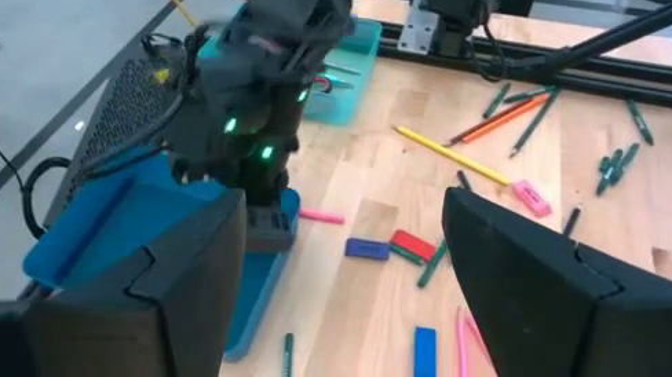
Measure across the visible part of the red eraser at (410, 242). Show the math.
True size: about 4.9 cm
Edges: (393, 234), (433, 254)
Size in the image = sqrt((433 - 393)^2 + (254 - 234)^2) = 45 px
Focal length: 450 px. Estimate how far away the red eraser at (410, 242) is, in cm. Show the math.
Distance = focal length * true size / size in the image = 450 * 4.9 / 45 = 49.0 cm
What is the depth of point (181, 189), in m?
0.583
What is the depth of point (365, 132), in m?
0.648
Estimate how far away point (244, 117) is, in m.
0.329
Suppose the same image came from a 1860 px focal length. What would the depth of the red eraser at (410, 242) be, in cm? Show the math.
Distance = focal length * true size / size in the image = 1860 * 4.9 / 45 = 202.5 cm
